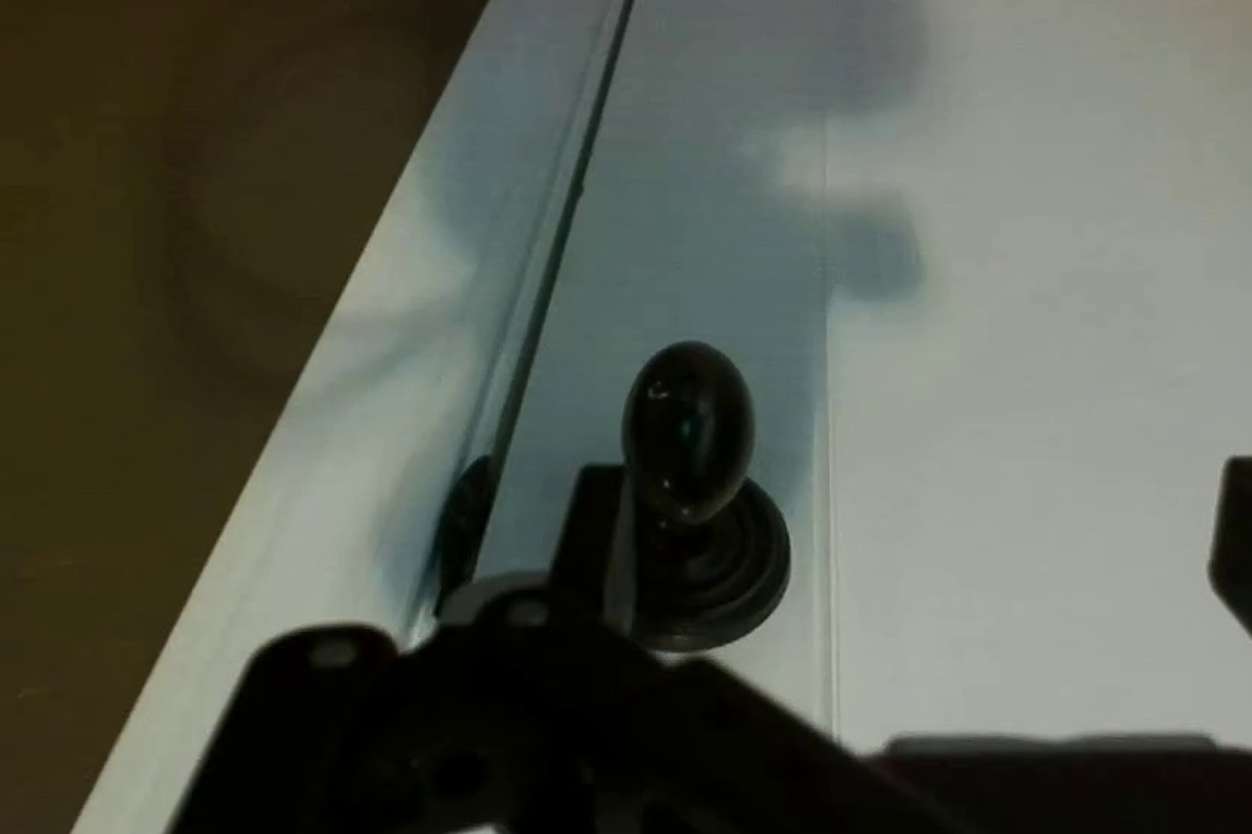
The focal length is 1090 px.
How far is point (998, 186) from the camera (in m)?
0.477
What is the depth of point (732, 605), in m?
0.297
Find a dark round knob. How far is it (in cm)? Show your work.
Location: (686, 414)
Edge pixels: (688, 342), (688, 525)
Size in pixels = 525 - 342 = 183 px
Real size ~ 4.9 cm
Depth = focal length * real size / size in pixels = 1090 * 4.9 / 183 = 29.2 cm
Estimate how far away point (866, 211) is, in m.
0.452
